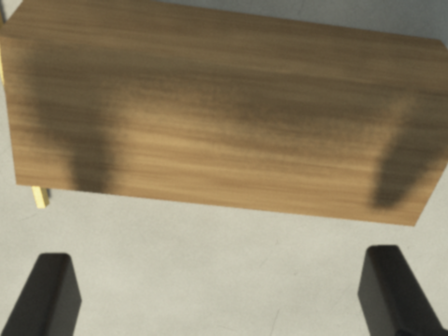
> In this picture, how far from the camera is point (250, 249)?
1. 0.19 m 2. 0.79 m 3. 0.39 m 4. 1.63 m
1
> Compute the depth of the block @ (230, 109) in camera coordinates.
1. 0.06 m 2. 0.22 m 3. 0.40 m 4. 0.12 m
4
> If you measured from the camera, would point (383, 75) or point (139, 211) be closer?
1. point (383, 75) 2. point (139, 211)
1
